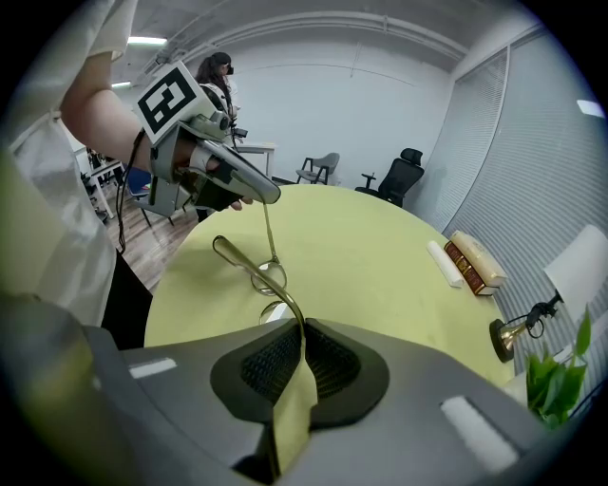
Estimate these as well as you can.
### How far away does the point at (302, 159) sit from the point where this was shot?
2344 millimetres

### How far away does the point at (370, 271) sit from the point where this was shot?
263 millimetres

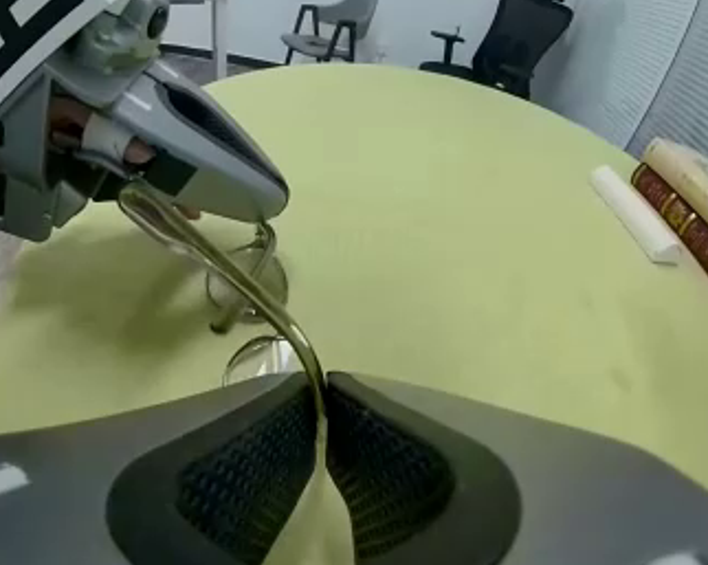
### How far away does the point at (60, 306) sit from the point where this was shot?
170 millimetres

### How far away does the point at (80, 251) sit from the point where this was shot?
197 millimetres

